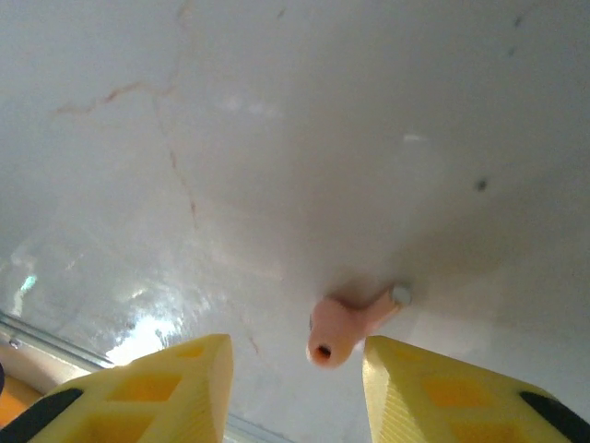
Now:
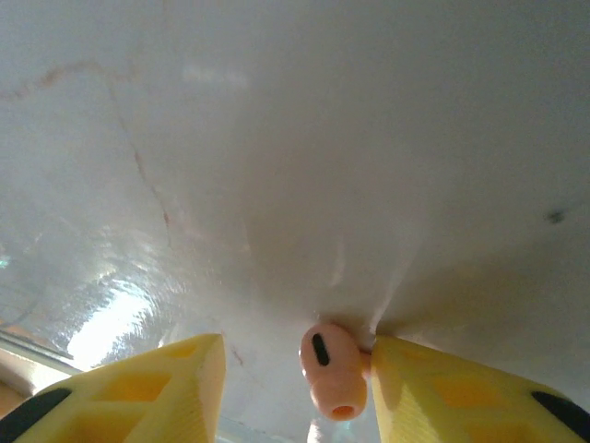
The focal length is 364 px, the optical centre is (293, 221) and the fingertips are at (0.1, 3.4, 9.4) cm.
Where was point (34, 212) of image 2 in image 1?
[79, 228]
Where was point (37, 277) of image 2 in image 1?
[79, 288]
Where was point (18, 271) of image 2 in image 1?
[64, 284]
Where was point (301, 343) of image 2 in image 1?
[310, 321]
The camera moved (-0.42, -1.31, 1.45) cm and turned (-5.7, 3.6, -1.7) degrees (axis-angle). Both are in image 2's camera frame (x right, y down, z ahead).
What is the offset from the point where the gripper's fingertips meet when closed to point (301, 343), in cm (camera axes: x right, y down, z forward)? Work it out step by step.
Same point in image 1: (310, 321)
Lens distortion: small
Corrected for the turn = (310, 321) rotated by (5.7, -3.6, 1.7) degrees = (285, 283)
Parallax in y = 283 − 343 = -60 px
Pixels from centre = 283 − 221 = 62 px
Depth = (focal length × move down − pixels from centre × move ahead) / parallax = (364 × (-1.31) − 62 × 1.45) / (-60) = (-476.84 − 89.9) / (-60) = -566.74 / (-60) = 9.4 cm
Right of the camera = (x − centre x) × depth / focal length = (301 − 293) × 9.4 / 364 = 0.2 cm
Down from the camera = (y − centre y) × depth / focal length = (343 − 221) × 9.4 / 364 = 3.2 cm
From the fingertips = (right, down, depth) − fingertips = (0.2, 3.2, 9.4) − (0.1, 3.4, 9.4) = (0.1, -0.2, 0.0) cm
Between the fingers? yes
